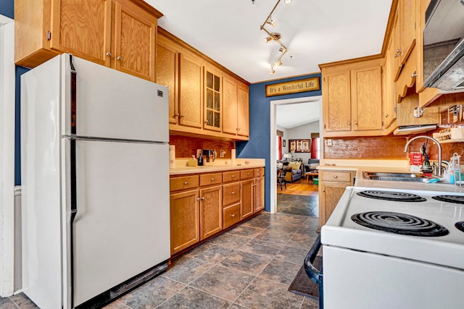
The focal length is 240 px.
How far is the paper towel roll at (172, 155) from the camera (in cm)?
276.8
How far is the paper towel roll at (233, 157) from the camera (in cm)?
425.4
